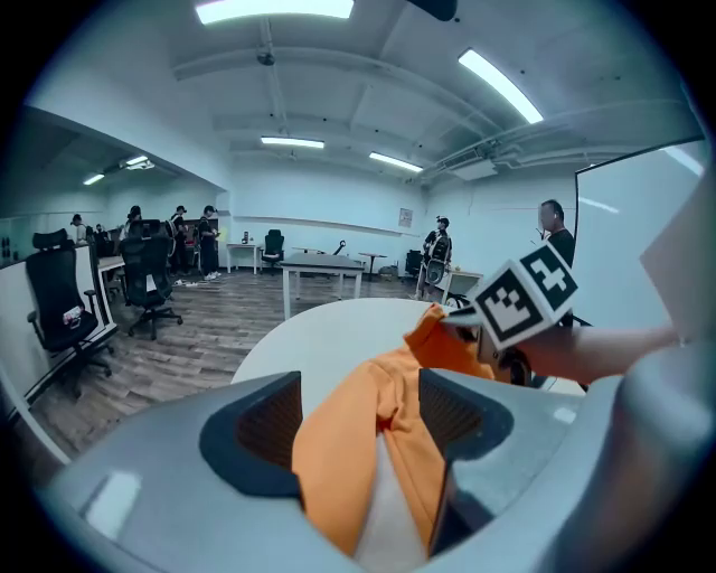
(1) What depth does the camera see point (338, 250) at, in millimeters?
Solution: 4273 mm.
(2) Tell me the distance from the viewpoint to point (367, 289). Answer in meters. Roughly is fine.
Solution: 3.82 m.
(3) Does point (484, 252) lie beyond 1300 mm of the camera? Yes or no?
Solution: Yes.
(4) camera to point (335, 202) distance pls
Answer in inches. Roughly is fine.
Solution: 168 in.
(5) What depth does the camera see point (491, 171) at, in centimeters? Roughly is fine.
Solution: 238 cm.
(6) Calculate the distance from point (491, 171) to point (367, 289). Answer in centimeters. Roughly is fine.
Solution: 359 cm.
